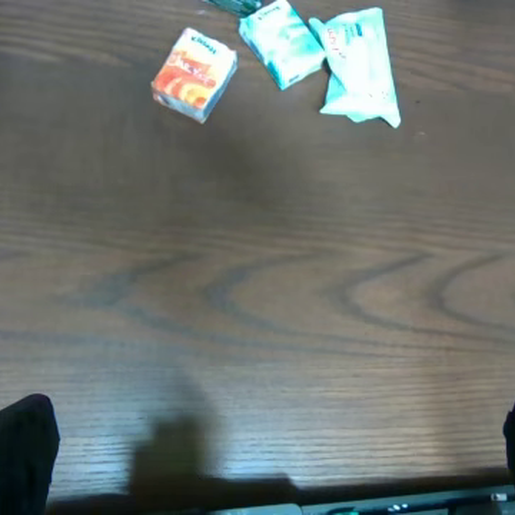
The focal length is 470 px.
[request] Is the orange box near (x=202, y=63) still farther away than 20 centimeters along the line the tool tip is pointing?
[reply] yes
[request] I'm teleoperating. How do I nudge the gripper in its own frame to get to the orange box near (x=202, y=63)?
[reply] In the end effector's own frame, reaching the orange box near (x=202, y=63) takes a move of 2.6 inches to the left, 1.8 inches up and 15.2 inches forward.
